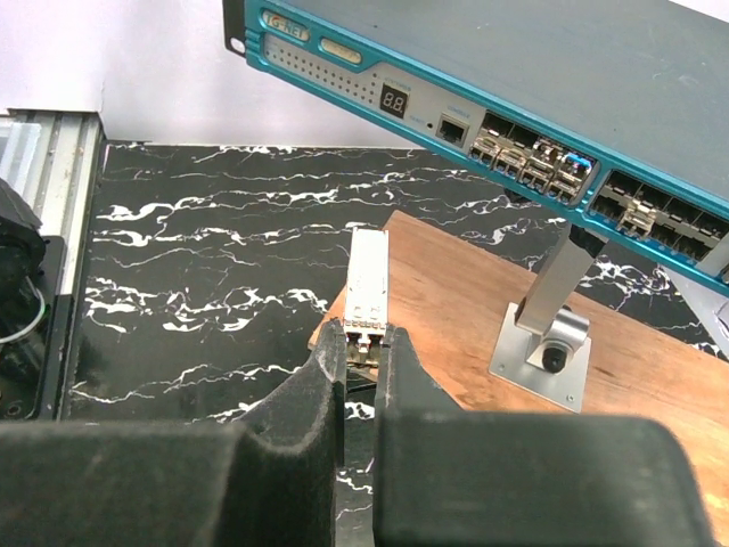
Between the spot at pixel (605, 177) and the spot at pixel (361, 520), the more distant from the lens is the spot at pixel (605, 177).
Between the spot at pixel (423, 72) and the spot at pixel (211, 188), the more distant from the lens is the spot at pixel (211, 188).
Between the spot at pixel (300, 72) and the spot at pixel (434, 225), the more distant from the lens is the spot at pixel (434, 225).
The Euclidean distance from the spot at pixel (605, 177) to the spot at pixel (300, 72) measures 18cm.
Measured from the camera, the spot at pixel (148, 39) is 58cm away.
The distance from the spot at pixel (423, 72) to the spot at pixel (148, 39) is 47cm.
